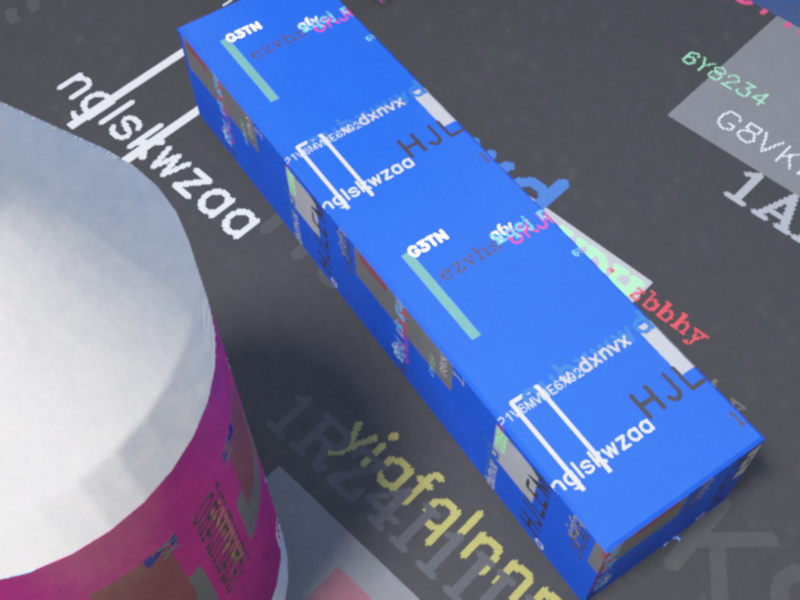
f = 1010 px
How far away does the spot at pixel 153,541 sit from the point where this was shot? 148 millimeters.
distance from the spot at pixel 82,271 to the box at 470,288? 127 millimeters.
From where this photo was taken, how far away is the box at 470,288? 235 millimeters.
Given 300 millimeters, is the spot at pixel 82,271 nearer the camera than that? (Y/N) Y.
If you measured straight from the spot at pixel 456,310 to the spot at pixel 131,152 with a ruler, what would you get? 129 millimeters.
Given the spot at pixel 502,551 and the spot at pixel 131,152, return the one closer to the camera. The spot at pixel 502,551.
